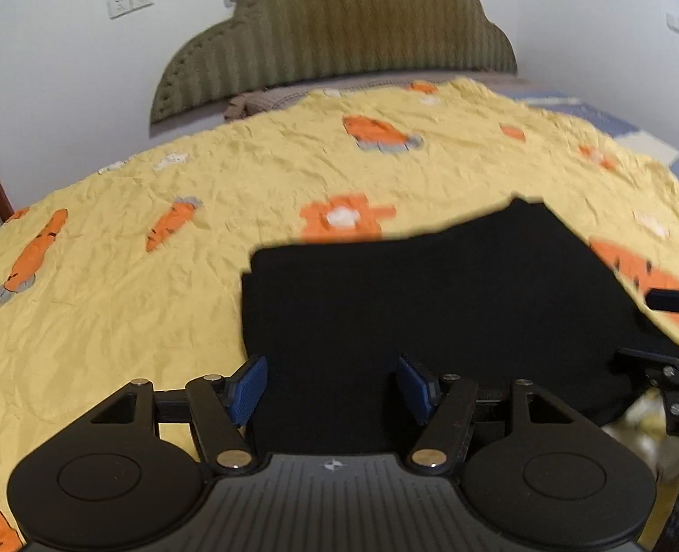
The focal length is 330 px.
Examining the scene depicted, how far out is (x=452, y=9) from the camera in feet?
4.17

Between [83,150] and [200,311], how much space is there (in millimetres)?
1269

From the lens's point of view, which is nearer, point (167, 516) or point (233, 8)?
point (167, 516)

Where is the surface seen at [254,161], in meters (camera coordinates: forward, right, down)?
(0.452, -0.122, -0.166)

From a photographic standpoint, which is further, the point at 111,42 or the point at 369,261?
the point at 111,42

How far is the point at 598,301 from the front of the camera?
0.20m

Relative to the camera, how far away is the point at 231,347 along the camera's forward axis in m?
0.22

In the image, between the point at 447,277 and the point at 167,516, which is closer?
the point at 167,516

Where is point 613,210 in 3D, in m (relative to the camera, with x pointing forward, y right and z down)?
(0.325, 0.365, -0.088)

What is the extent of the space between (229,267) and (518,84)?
1685mm

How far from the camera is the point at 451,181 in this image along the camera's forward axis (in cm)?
37.3

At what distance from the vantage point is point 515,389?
8.5cm

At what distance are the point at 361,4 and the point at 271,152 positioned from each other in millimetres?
1202

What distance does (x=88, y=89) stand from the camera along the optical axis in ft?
2.78

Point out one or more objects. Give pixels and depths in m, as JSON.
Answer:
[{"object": "headboard", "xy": [336, 44], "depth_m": 1.180}, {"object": "yellow bedspread", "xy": [159, 297], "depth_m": 0.257}, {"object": "black pants", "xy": [425, 306], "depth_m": 0.201}]

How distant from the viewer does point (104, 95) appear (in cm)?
89.7

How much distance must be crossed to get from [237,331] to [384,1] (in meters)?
1.60

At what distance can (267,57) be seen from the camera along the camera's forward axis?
1.10m
